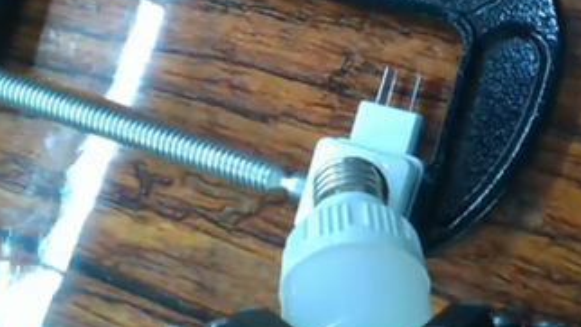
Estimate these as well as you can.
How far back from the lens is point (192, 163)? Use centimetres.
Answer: 35.9 centimetres
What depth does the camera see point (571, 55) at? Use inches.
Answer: 13.1 inches
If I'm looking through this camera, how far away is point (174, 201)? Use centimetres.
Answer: 38.5 centimetres
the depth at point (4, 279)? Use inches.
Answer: 16.1 inches
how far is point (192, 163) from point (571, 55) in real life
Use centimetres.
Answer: 16.8 centimetres
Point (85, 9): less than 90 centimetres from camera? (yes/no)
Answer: yes
